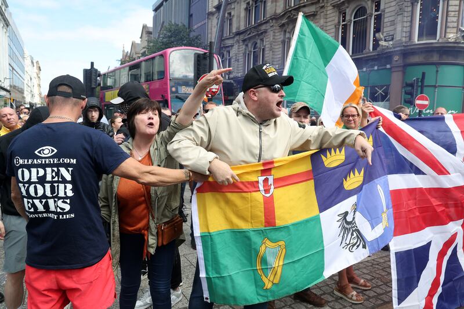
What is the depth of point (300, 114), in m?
4.504
